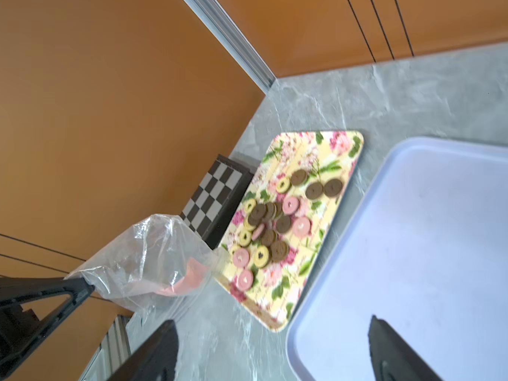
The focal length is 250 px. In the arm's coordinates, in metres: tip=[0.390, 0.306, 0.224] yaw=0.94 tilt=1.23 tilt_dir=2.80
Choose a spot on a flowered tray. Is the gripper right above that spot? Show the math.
Flowered tray: at (324, 153)
Spot straight below the gripper: (422, 375)
Offset right in the image ≈ -0.057 m
Offset up in the image ≈ 0.300 m
Image right, in the arm's axes = (cos(yaw), sin(yaw)) = (cos(0.94), sin(0.94)) = (0.590, 0.808)
Image up, in the arm's axes = (-sin(yaw), cos(yaw)) = (-0.808, 0.590)
Move = offset right * image right + offset up * image up = -0.057 * (0.590, 0.808) + 0.300 * (-0.808, 0.590) = (-0.276, 0.131) m
Goal = tip + move = (0.390, 0.306) + (-0.276, 0.131) = (0.114, 0.437) m
Length of the move = sqrt((-0.276)^2 + 0.131^2) = 0.306 m
Lined up (within 0.02 m)? 0.306 >= 0.02, so no
